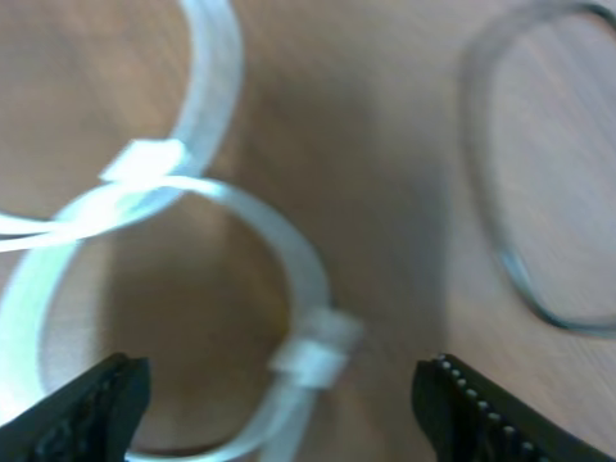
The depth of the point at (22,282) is 11.7 cm.
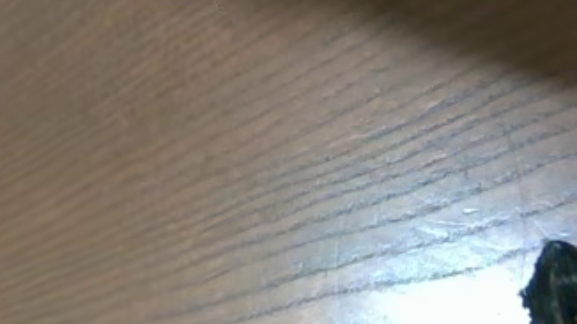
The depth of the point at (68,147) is 21.0 cm.
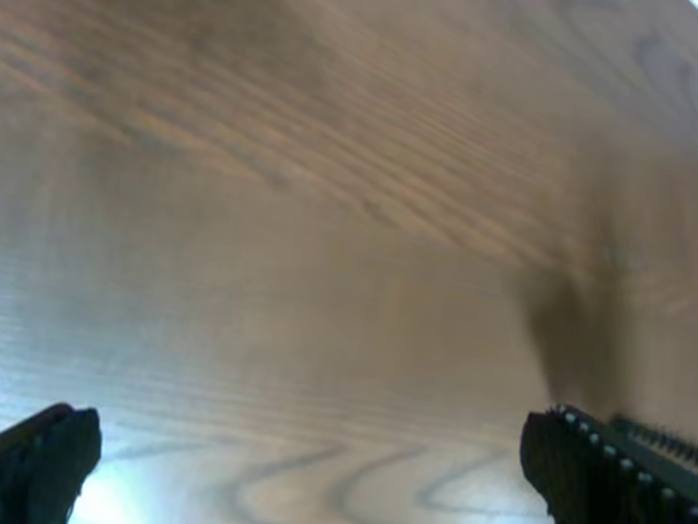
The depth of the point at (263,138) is 31.9 cm.
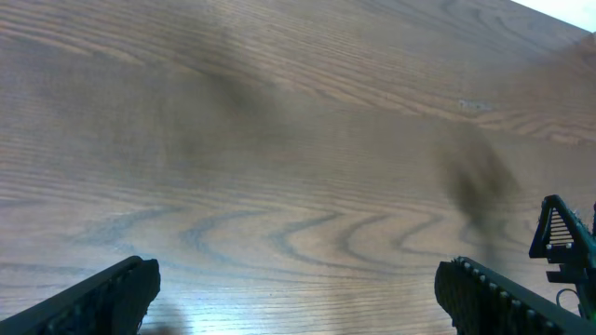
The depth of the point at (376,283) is 44.1 cm.
